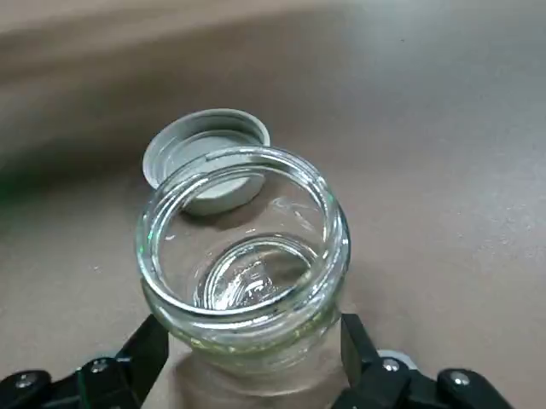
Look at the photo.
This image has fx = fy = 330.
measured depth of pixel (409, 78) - 11in
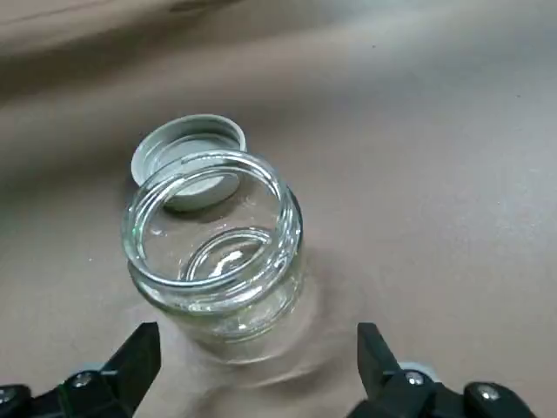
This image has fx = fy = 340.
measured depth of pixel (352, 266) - 8in
